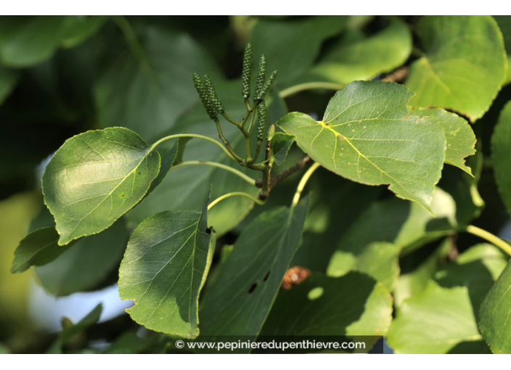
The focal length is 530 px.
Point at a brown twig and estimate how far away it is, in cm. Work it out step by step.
Position in the image: (284, 173)
Opposite edges: (257, 186), (311, 159)
Size in pixels = √((311 - 257)² + (186 - 159)²) = 60 px
Real size ≈ 3.0 cm
Depth = focal length × real size / size in pixels = 530 × 3.0 / 60 = 26.5 cm
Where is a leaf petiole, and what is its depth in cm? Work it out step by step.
Position in the image: (235, 194)
Opposite edges: (209, 204), (264, 200)
Size in pixels = √((264 - 209)² + (204 - 200)²) = 55 px
Real size ≈ 2.6 cm
Depth = focal length × real size / size in pixels = 530 × 2.6 / 55 = 25.1 cm
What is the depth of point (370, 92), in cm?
20.8
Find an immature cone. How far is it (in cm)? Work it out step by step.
Position in the image: (247, 72)
Opposite edges: (244, 98), (248, 43)
Size in pixels = √((248 - 244)² + (98 - 43)²) = 55 px
Real size ≈ 2.3 cm
Depth = focal length × real size / size in pixels = 530 × 2.3 / 55 = 22.2 cm
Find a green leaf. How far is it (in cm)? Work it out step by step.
Position in the image: (374, 139)
Opposite edges: (290, 113), (443, 164)
Size in pixels = √((443 - 290)² + (164 - 113)²) = 161 px
Real size ≈ 6.0 cm
Depth = focal length × real size / size in pixels = 530 × 6.0 / 161 = 19.8 cm
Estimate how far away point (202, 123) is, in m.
0.318
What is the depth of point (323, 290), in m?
0.287
